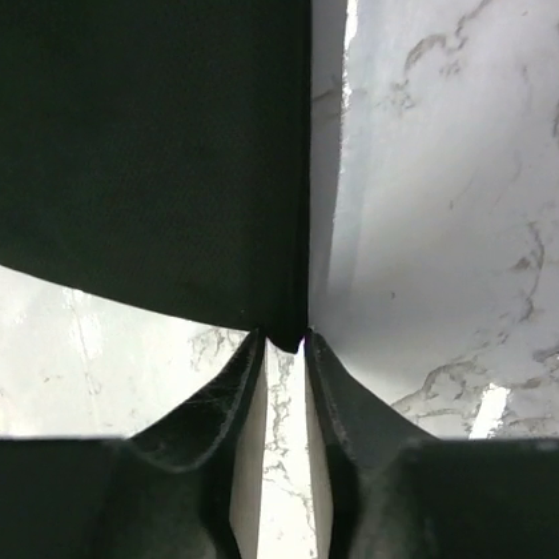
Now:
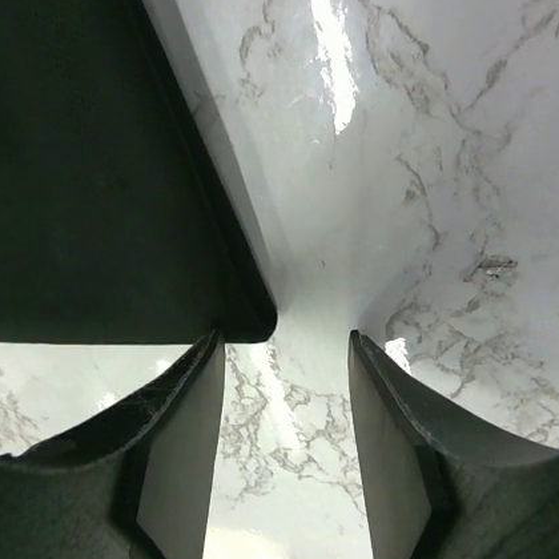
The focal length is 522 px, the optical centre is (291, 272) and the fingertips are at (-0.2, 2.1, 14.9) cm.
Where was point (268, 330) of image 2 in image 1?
[296, 339]
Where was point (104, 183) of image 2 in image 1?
[180, 144]
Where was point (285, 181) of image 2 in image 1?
[388, 203]
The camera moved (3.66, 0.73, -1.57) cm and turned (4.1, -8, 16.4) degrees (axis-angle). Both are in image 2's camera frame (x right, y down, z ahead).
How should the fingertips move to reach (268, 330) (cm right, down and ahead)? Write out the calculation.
Match in image 1: (296, 339)
Lens distortion: small
With the camera's turn undone = (296, 339) rotated by (-4.1, 8, -16.4) degrees = (394, 363)
Disparity in x = 394 - 268 = 126 px
Pixels from centre = 394 - 291 = 103 px
Depth = (focal length × move right - pixels from centre × move ahead) / disparity = (522 × 3.66 - 103 × (-1.57)) / 126 = (1910.52 - (-161.71)) / 126 = 2072.23 / 126 = 16.4 cm
Right of the camera = (x - centre x) × depth / focal length = (268 - 291) × 16.4 / 522 = -0.7 cm
Down from the camera = (y - centre y) × depth / focal length = (330 - 272) × 16.4 / 522 = 1.8 cm
From the fingertips = (right, down, depth) - fingertips = (-0.7, 1.8, 16.4) - (-0.2, 2.1, 14.9) = (-0.5, -0.3, 1.5) cm
Would closing now pinch that exact spot? maybe
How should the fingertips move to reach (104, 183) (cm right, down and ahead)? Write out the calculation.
Match in image 1: (180, 144)
Lens distortion: small
With the camera's turn undone = (180, 144) rotated by (-4.1, 8, -16.4) degrees = (229, 210)
Disparity in x = 229 - 104 = 125 px
Pixels from centre = 229 - 291 = -62 px
Depth = (focal length × move right - pixels from centre × move ahead) / disparity = (522 × 3.66 - (-62) × (-1.57)) / 125 = (1910.52 - 97.34) / 125 = 1813.18 / 125 = 14.5 cm
Right of the camera = (x - centre x) × depth / focal length = (104 - 291) × 14.5 / 522 = -5.2 cm
Down from the camera = (y - centre y) × depth / focal length = (183 - 272) × 14.5 / 522 = -2.5 cm
From the fingertips = (right, down, depth) - fingertips = (-5.2, -2.5, 14.5) - (-0.2, 2.1, 14.9) = (-5.0, -4.6, -0.4) cm
Would closing now pinch that exact spot? no
